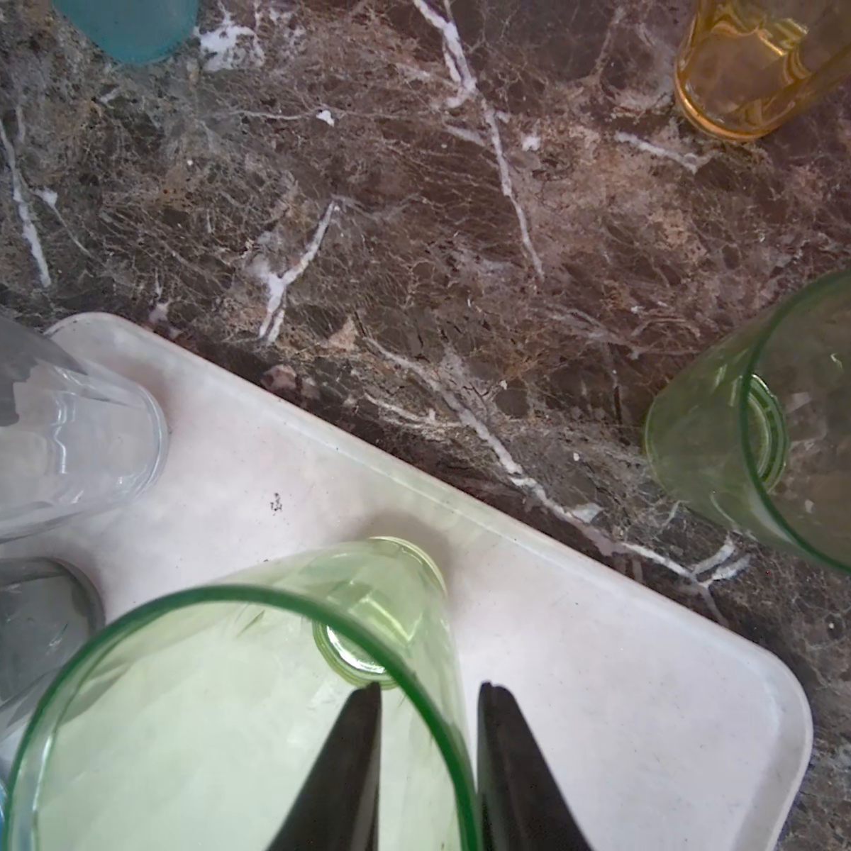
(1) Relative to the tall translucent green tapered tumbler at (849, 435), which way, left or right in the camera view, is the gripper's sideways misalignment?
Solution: Left
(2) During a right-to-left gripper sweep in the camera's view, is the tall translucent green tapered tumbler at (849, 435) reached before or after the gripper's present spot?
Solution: Before
